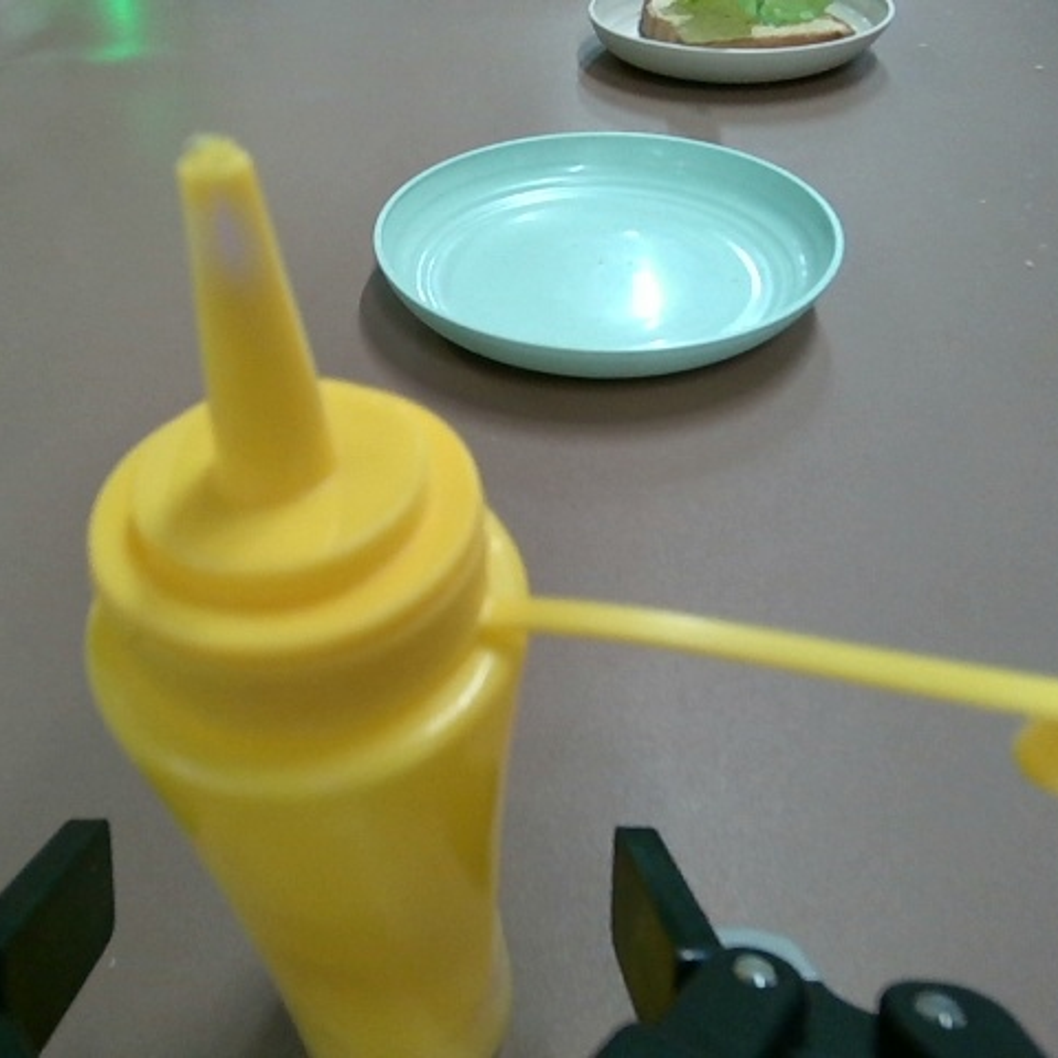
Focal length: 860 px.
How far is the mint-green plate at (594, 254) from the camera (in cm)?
35.9
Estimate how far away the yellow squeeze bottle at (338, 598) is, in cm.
7.5
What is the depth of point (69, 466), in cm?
31.9
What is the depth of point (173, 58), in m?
0.646
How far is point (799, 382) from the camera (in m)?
0.325
